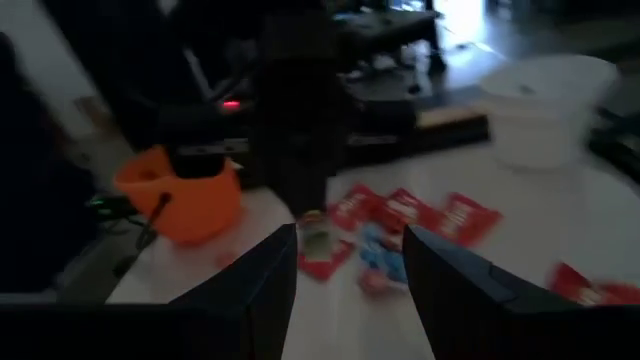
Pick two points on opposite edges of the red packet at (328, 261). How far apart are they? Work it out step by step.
True size ≈ 6.4 cm
Edges: (303, 270), (350, 254)
Size in the image = sqrt((350 - 303)^2 + (270 - 254)^2) = 50 px
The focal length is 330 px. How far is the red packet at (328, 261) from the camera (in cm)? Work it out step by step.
Distance from the camera = focal length * true size / size in the image = 330 * 6.4 / 50 = 42.2 cm
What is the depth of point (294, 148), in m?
0.224
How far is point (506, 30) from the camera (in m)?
3.762
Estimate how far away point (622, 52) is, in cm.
254.8
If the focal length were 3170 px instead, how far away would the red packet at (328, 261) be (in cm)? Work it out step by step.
Distance from the camera = focal length * true size / size in the image = 3170 * 6.4 / 50 = 405.8 cm
